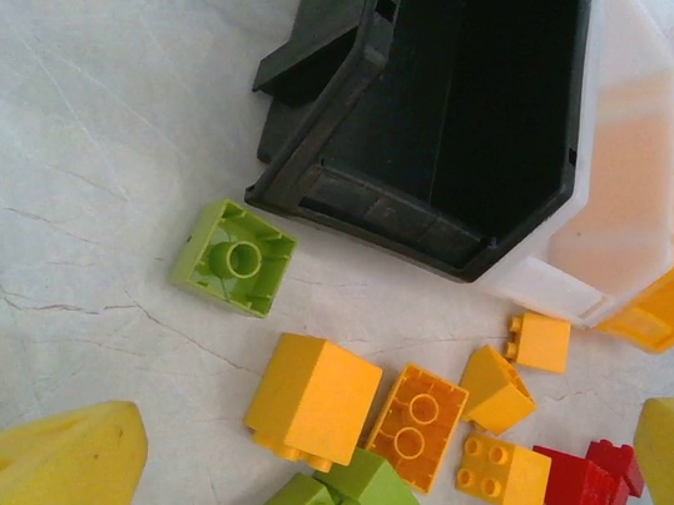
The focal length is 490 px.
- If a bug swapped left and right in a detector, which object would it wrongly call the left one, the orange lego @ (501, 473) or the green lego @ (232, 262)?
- the orange lego
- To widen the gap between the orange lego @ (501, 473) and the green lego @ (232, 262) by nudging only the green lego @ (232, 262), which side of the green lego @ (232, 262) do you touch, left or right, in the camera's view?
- right
